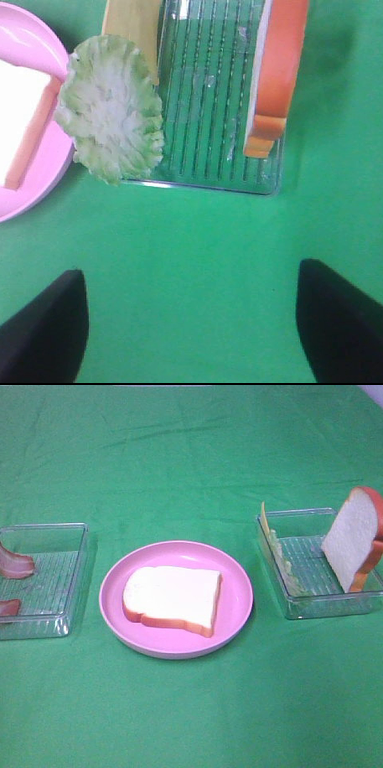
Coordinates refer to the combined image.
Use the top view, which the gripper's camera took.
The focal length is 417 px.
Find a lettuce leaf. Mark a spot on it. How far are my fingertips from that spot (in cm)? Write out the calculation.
Where the fingertips would meet: at (184, 294), depth ≈ 12.0 cm
Lettuce leaf: at (110, 108), depth ≈ 30.3 cm
Ahead = object depth - fingertip depth = 30.3 - 12.0 = 18.3 cm
Right of the fingertips ≈ -5.3 cm
Down from the fingertips ≈ -8.7 cm
Straight-line distance = sqrt(ahead^2 + right^2 + down^2) = sqrt(18.3^2 + (-5.3)^2 + (-8.7)^2) = 20.9 cm
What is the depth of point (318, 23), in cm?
35.8
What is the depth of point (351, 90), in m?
0.343
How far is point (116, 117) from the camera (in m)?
0.306
